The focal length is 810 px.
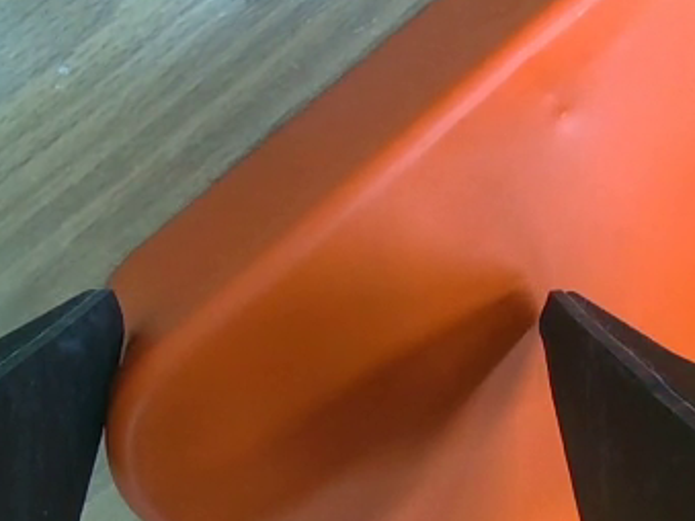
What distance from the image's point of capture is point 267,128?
19.6cm

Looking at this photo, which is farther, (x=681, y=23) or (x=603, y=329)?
(x=681, y=23)

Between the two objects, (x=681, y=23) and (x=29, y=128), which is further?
(x=29, y=128)

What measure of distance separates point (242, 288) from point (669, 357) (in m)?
0.07

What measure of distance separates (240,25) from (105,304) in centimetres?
7.9

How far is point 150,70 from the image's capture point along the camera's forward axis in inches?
7.19

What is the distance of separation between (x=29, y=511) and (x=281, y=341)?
0.05 metres

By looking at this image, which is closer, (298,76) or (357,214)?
(357,214)

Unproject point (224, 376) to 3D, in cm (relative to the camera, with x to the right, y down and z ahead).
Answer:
(-2.1, 1.9, 13.6)

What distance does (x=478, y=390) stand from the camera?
0.15 meters

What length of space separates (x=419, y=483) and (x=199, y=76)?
0.338ft

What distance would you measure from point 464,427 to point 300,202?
0.05m

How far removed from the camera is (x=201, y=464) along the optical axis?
0.455ft

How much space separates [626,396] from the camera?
106 mm

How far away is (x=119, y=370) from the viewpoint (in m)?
0.14

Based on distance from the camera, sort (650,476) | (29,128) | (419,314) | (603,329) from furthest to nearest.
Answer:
(29,128) → (419,314) → (603,329) → (650,476)

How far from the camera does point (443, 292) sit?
145 mm

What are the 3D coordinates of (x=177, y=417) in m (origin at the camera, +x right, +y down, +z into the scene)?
(-0.028, 0.026, 0.135)

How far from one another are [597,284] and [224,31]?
0.10 metres

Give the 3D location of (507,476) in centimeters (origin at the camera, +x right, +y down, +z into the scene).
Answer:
(3.2, 4.3, 16.2)

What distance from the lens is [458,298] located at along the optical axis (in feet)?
0.48

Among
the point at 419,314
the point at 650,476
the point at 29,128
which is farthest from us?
the point at 29,128

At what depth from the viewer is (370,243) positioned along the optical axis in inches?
5.44
